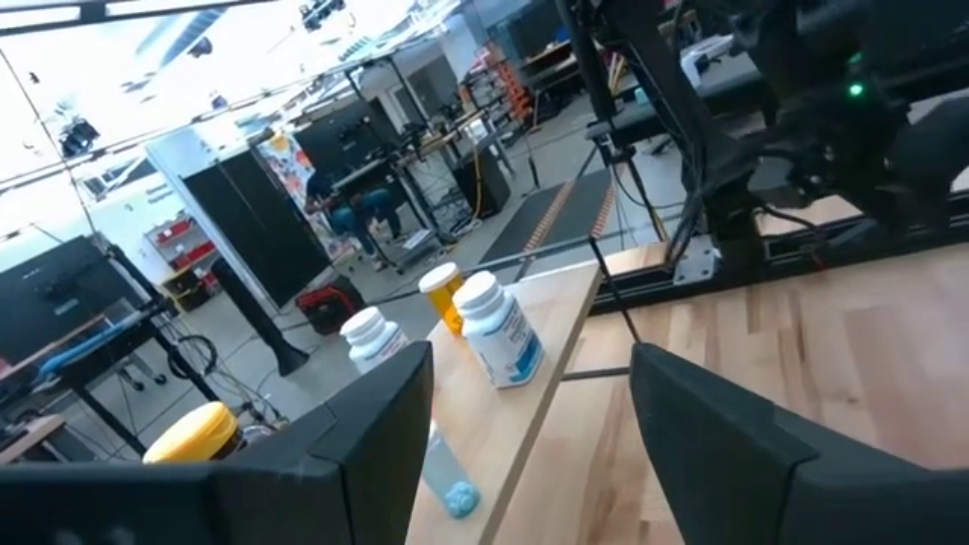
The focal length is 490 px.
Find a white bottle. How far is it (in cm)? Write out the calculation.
Position in the image: (500, 333)
Opposite edges: (467, 280), (527, 380)
Size in the image = sqrt((527 - 467)**2 + (380 - 280)**2) = 117 px
Actual size ~ 9.2 cm
Distance = focal length * actual size / size in the image = 490 * 9.2 / 117 = 38.5 cm
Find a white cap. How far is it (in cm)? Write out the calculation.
Position in the image: (445, 271)
Opposite edges: (419, 288), (457, 266)
Size in the image = sqrt((457 - 419)**2 + (288 - 266)**2) = 44 px
Actual size ~ 4.5 cm
Distance = focal length * actual size / size in the image = 490 * 4.5 / 44 = 50.1 cm
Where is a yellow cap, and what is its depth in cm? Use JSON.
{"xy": [200, 433], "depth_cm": 25.5}
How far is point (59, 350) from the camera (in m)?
2.707
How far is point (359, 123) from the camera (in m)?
4.147
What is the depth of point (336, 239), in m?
4.952
